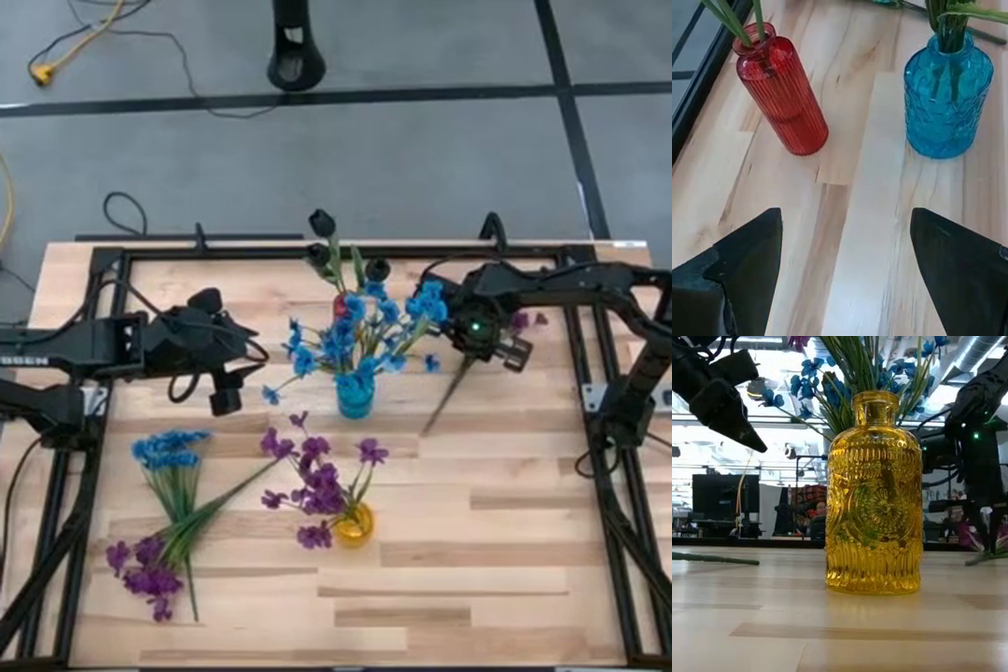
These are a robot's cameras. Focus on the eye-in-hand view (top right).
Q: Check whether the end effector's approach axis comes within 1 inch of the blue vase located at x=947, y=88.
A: Nope.
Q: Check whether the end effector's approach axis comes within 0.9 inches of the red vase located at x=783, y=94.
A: Nope.
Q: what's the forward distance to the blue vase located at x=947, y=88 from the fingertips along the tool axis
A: Looking down the gripper's axis, the fingertips are behind the blue vase located at x=947, y=88 by 12.8 centimeters.
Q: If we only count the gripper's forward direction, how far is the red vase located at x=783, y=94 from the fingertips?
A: Only counting the approach direction, the red vase located at x=783, y=94 is forward of the fingertip plane by 16.6 centimeters.
